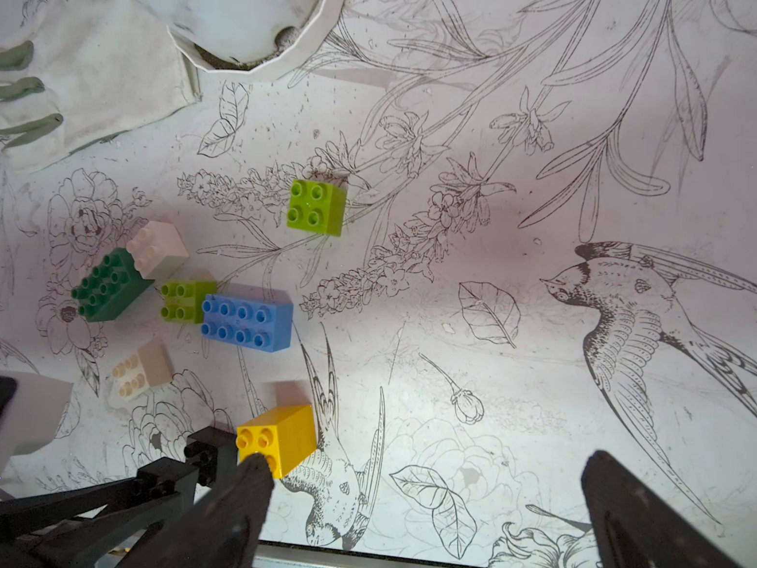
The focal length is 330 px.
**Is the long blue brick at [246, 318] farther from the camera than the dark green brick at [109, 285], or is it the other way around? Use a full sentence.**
Comparing the dark green brick at [109, 285] and the long blue brick at [246, 318], the more distant object is the dark green brick.

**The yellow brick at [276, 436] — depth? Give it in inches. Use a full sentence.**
Along the camera's viewing axis, the yellow brick at [276, 436] is 8 in out.

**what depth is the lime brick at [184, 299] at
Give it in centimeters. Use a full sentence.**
In this image, the depth of the lime brick at [184, 299] is roughly 25 cm.

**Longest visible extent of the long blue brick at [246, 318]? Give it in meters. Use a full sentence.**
The maximum extent of the long blue brick at [246, 318] is roughly 0.07 m.

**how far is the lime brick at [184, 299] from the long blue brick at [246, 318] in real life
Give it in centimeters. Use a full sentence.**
Measured point to point, the long blue brick at [246, 318] and the lime brick at [184, 299] are 6 cm apart.

